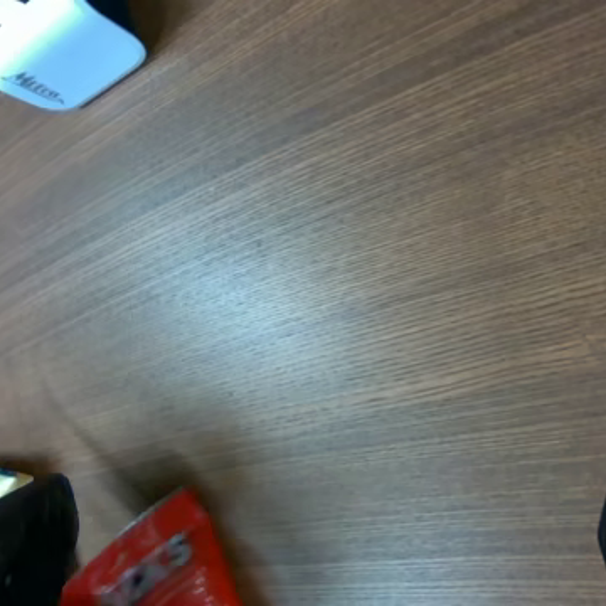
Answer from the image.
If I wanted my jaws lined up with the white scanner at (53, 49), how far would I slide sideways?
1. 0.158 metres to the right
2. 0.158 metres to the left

2.

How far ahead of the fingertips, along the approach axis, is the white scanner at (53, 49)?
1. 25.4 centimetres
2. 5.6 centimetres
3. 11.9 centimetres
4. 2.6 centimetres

1.

